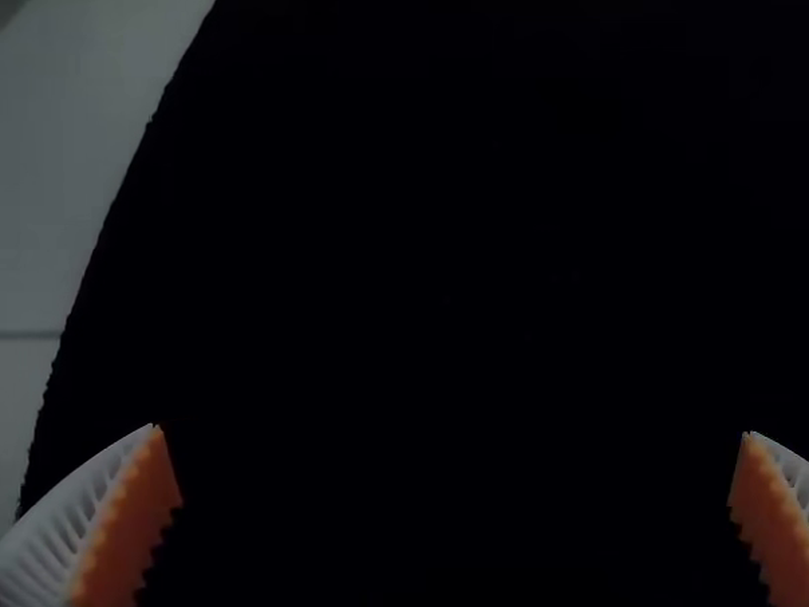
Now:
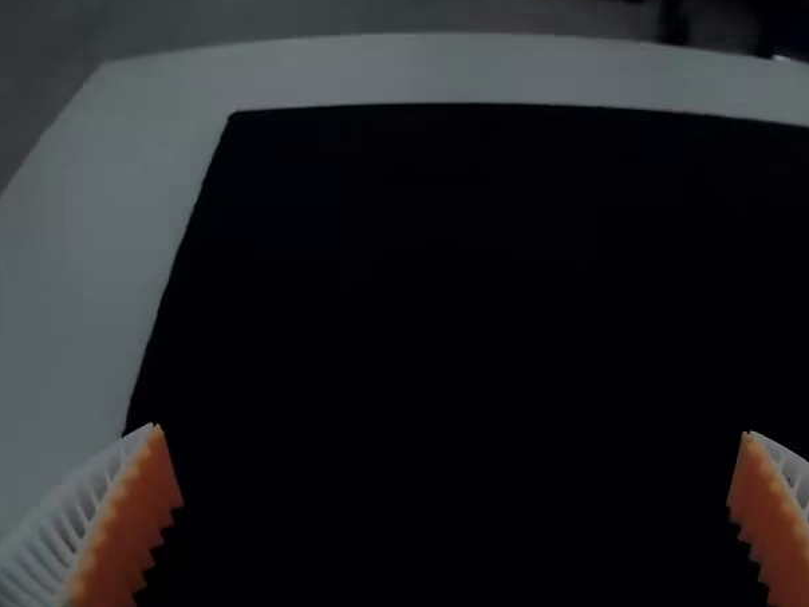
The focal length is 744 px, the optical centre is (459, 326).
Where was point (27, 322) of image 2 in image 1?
[63, 58]
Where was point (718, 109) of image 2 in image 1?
out of view
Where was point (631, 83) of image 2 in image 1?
out of view
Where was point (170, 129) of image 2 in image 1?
out of view
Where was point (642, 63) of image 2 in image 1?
out of view
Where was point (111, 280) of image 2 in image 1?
[157, 14]
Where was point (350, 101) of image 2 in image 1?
out of view
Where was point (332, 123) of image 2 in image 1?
out of view
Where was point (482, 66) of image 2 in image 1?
out of view
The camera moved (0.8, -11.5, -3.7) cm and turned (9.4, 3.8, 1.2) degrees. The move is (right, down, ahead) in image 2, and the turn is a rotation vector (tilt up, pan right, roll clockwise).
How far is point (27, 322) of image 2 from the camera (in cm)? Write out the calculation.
Same point in image 1: (63, 58)
Lens distortion: too large to triangulate
Depth by eye ≈ 47.4 cm
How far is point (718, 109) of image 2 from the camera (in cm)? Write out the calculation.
Same point in image 1: out of view, so can't triangulate
Depth by eye ≈ 79.1 cm
